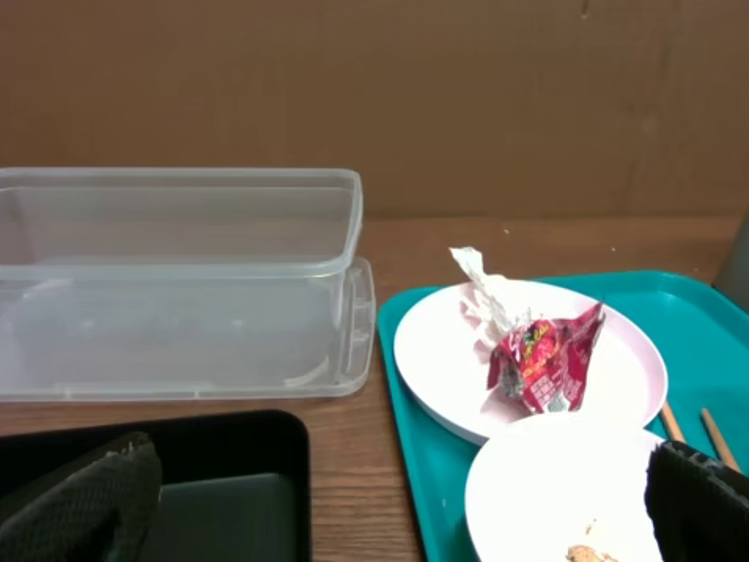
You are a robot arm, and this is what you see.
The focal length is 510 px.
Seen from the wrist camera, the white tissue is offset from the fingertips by 6.7 centimeters right.
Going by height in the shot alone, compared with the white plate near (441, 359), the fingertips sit lower.
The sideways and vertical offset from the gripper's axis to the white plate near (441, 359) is 2.5 centimeters right and 14.4 centimeters down.
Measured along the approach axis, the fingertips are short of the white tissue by 27.8 centimeters.
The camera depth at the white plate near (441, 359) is 37.2 centimeters.
